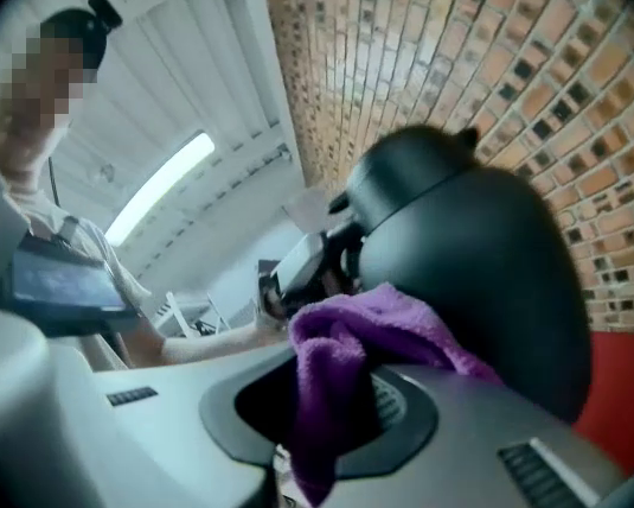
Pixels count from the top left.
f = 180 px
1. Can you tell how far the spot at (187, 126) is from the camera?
Looks like 112.0 centimetres.
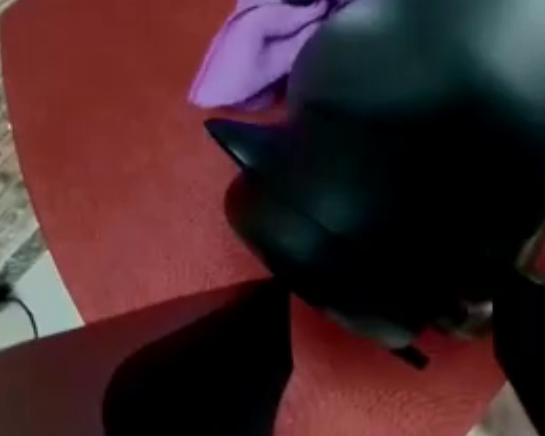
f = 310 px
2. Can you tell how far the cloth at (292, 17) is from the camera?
Looks like 13.3 centimetres.
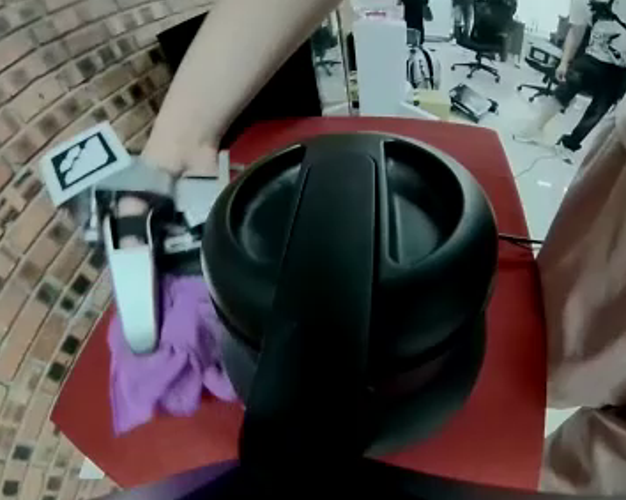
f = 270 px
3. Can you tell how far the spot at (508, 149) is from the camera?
Looks like 202.3 centimetres.
